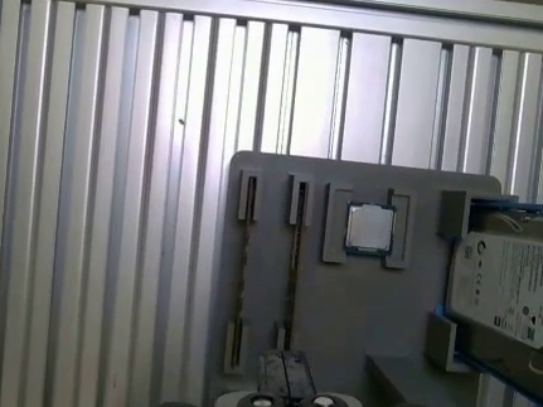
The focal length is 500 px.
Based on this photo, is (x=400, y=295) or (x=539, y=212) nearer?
(x=539, y=212)

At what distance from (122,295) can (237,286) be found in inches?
3.38

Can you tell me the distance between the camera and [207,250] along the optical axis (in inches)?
14.56

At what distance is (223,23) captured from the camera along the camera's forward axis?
36.8 cm

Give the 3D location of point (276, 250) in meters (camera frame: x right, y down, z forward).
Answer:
(0.003, 0.034, 0.368)

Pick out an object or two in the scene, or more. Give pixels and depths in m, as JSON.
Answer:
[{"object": "hard drive", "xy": [528, 282], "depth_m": 0.288}]

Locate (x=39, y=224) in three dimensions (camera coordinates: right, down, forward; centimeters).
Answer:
(-17.1, 1.6, 35.7)

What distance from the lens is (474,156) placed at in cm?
38.8

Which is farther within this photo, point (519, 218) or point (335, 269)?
point (335, 269)

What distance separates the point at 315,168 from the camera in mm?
371

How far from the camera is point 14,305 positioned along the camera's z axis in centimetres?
35.7

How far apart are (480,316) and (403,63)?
7.49 inches

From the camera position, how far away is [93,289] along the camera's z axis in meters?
0.363

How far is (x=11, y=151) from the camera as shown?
35.6 cm

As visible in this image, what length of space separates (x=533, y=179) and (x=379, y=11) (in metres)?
0.176

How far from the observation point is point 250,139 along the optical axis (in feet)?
1.219

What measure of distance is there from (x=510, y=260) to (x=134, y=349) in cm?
26.6

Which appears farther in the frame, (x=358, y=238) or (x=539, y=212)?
(x=358, y=238)
